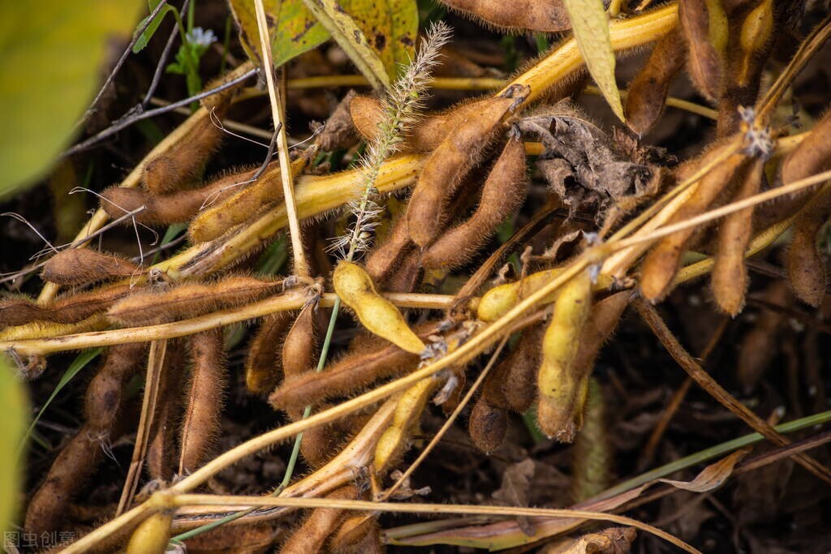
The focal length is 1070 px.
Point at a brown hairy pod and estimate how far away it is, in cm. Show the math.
Pixel: (85, 440)
Endpoints: (37, 533), (135, 344)
Apparent size = sqrt((135 - 37)^2 + (533 - 344)^2) = 213 px
True size ≈ 5.2 cm
Distance = focal length * true size / apparent size = 1070 * 5.2 / 213 = 26.1 cm
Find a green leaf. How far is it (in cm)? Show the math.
Pixel: (59, 387)
Endpoints: (18, 455), (94, 348)
Apparent size = sqrt((94 - 18)^2 + (455 - 348)^2) = 131 px
True size ≈ 3.2 cm
Distance = focal length * true size / apparent size = 1070 * 3.2 / 131 = 26.1 cm
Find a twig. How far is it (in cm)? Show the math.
Pixel: (148, 113)
Endpoints: (61, 155), (256, 70)
Apparent size = sqrt((256 - 61)^2 + (155 - 70)^2) = 213 px
True size ≈ 5.5 cm
Distance = focal length * true size / apparent size = 1070 * 5.5 / 213 = 27.6 cm
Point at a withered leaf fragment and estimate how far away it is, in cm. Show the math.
Pixel: (583, 160)
Endpoints: (523, 118), (642, 193)
Apparent size = sqrt((642 - 523)^2 + (193 - 118)^2) = 141 px
True size ≈ 3.2 cm
Distance = focal length * true size / apparent size = 1070 * 3.2 / 141 = 24.3 cm
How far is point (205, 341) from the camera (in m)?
0.25
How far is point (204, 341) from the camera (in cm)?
25.0
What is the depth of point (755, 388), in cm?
33.1
